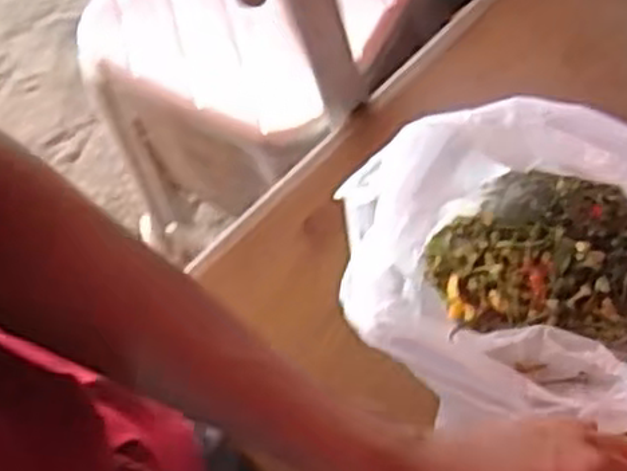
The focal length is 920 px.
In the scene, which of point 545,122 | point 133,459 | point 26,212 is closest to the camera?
point 26,212

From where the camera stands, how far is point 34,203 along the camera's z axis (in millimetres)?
361

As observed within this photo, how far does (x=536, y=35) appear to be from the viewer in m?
0.743

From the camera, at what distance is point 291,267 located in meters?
0.688

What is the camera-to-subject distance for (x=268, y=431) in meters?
0.381

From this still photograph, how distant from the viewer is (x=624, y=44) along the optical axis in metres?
0.711

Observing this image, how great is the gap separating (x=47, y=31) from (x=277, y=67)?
993mm

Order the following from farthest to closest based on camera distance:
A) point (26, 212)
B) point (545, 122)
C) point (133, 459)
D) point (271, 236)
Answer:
1. point (271, 236)
2. point (545, 122)
3. point (133, 459)
4. point (26, 212)

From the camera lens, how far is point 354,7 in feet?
2.893

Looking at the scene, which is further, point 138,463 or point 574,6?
point 574,6

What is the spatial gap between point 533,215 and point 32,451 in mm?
399

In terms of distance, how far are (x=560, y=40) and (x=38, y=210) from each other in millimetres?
504

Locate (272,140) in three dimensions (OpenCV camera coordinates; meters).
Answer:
(-0.036, -0.086, 0.840)

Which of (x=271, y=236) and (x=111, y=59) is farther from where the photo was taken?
(x=111, y=59)

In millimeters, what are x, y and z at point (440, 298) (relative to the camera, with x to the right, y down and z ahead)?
(90, 45, 653)

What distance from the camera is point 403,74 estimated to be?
2.446 feet

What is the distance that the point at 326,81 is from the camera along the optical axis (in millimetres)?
686

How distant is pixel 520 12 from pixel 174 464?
46.5cm

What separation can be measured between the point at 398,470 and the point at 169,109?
0.610 meters

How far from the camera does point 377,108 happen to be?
74.0 cm

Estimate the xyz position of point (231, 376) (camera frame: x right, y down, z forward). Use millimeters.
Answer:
(-32, 56, 379)

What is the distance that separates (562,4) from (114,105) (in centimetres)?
46.4

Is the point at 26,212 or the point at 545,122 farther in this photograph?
the point at 545,122
